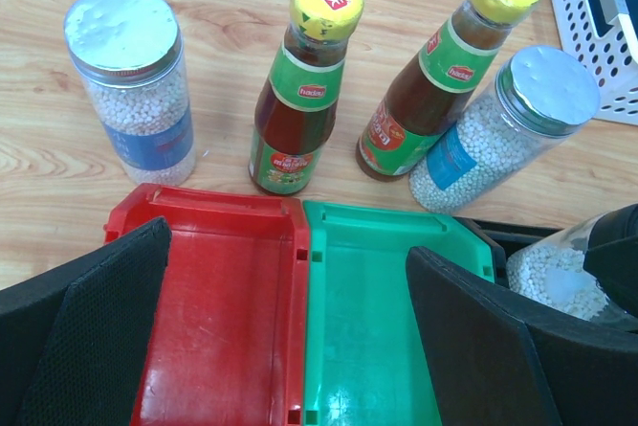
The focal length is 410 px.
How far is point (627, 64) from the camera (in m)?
0.370
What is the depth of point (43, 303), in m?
0.077
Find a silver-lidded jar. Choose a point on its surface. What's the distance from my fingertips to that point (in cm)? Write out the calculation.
Where the fingertips would meet: pixel (287, 252), depth ~ 14.9 cm
Silver-lidded jar: pixel (120, 26), depth ~ 20.9 cm
Forward = object depth - fingertip depth = 20.9 - 14.9 = 6.0 cm
Right of the fingertips ~ -8.6 cm
Down from the fingertips ~ -10.7 cm
Distance = sqrt(forward**2 + right**2 + down**2) = sqrt(6.0**2 + (-8.6)**2 + (-10.7)**2) = 15.0 cm
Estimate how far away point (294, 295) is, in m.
0.242
